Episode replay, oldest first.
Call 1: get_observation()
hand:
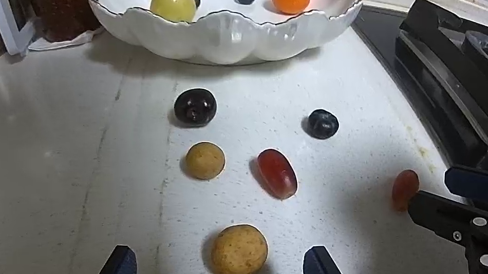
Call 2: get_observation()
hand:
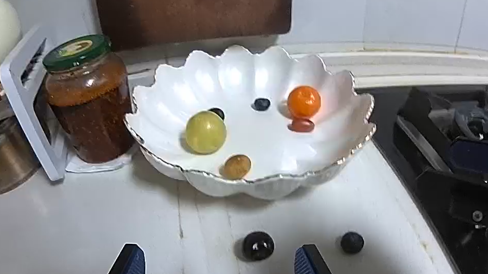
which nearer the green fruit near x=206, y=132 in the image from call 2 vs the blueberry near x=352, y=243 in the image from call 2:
the blueberry
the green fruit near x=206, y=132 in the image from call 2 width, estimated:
1.9 inches
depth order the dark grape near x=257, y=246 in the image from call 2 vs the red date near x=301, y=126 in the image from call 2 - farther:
the red date
